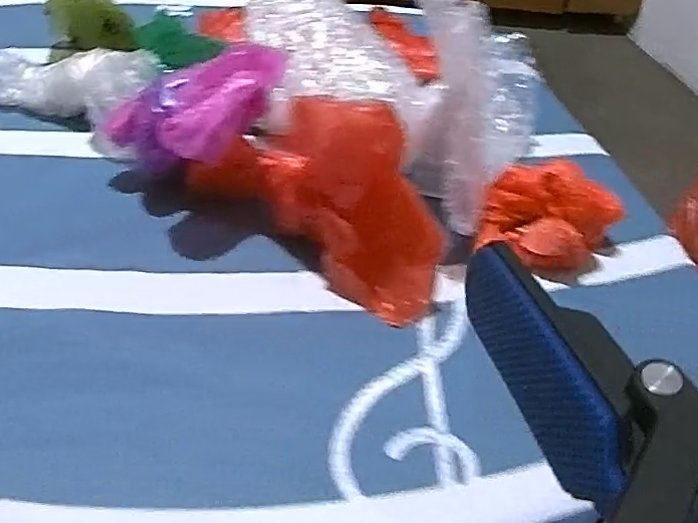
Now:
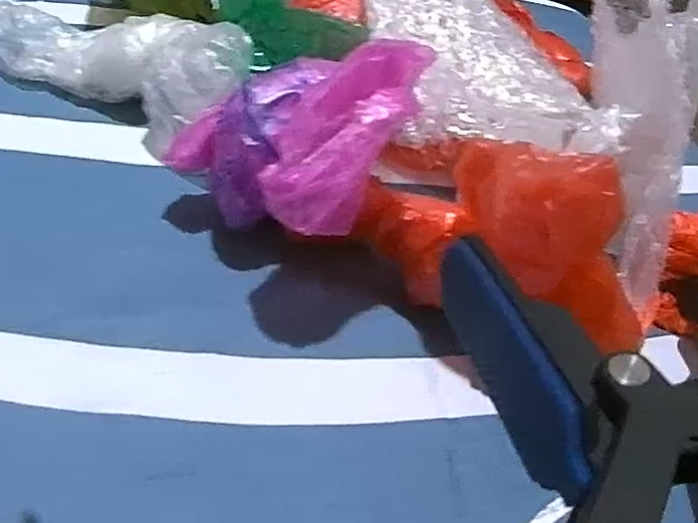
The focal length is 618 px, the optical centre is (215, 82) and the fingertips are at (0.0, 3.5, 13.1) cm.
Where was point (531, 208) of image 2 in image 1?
[336, 141]
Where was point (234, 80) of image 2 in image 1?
[148, 86]
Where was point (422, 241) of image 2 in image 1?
[277, 179]
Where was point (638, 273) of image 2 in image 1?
[467, 206]
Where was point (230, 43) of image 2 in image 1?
[144, 64]
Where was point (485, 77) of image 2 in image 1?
[335, 70]
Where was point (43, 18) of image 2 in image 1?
[12, 58]
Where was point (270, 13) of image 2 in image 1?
[176, 39]
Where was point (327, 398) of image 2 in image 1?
[219, 295]
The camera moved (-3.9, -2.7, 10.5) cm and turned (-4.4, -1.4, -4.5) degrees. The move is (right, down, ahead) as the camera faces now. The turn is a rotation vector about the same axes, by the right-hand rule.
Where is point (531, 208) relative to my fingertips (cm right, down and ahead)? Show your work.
Same point in image 1: (336, 141)
Lens distortion: too large to triangulate
Depth by eye ≈ 17.5 cm
Right of the camera ≈ 10.1 cm
Down from the camera ≈ 4.0 cm
Offset = (right, down, depth) - fingertips = (10.1, 4.0, 17.5) - (0.0, 3.5, 13.1) = (10.1, 0.5, 4.4) cm
Would closing now pinch that exact spot? no
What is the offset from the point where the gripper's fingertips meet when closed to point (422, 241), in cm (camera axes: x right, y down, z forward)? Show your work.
Same point in image 1: (277, 179)
Lens distortion: too large to triangulate
Depth by eye ≈ 21.2 cm
Right of the camera ≈ 7.6 cm
Down from the camera ≈ 5.8 cm
Offset = (right, down, depth) - fingertips = (7.6, 5.8, 21.2) - (0.0, 3.5, 13.1) = (7.6, 2.3, 8.1) cm
Would closing now pinch that exact spot? no
